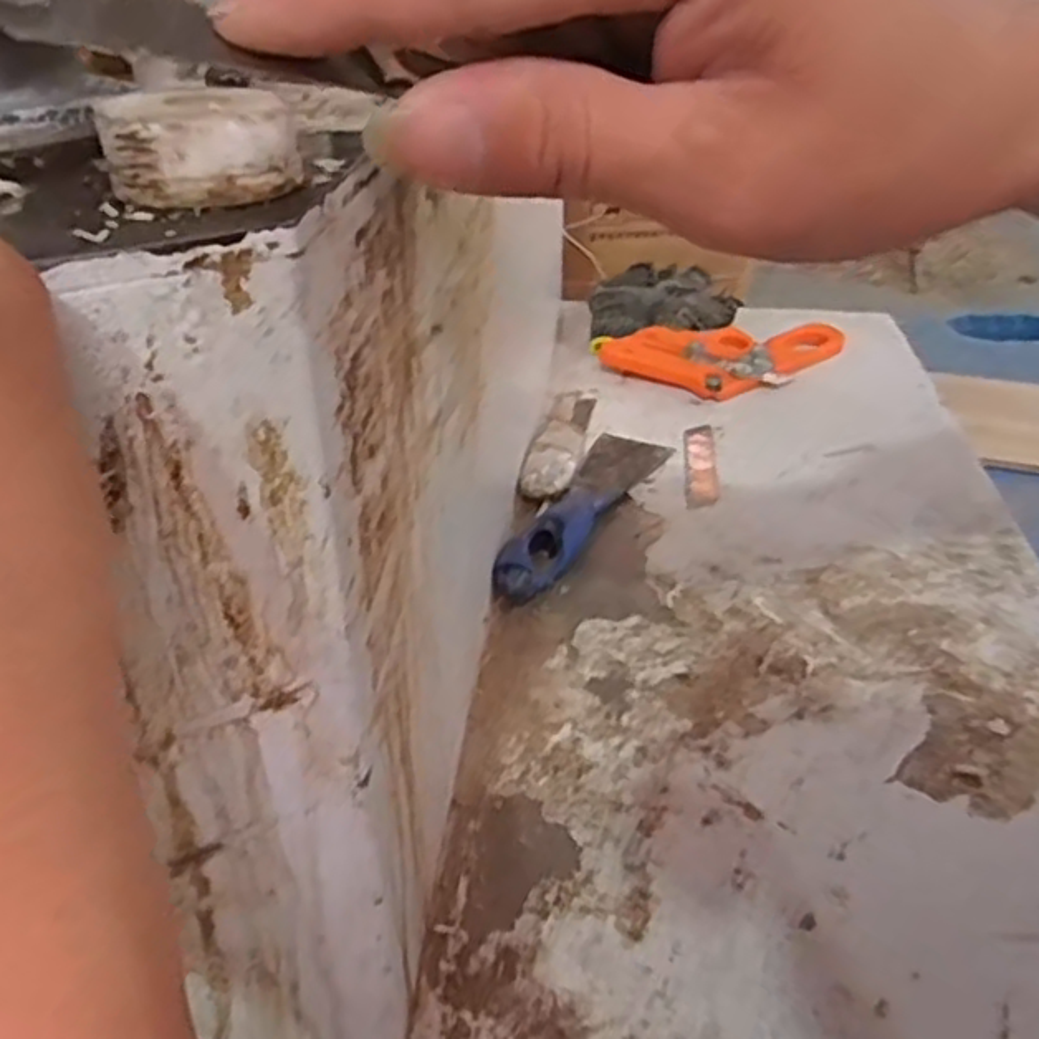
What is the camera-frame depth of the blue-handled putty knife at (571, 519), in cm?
52.1
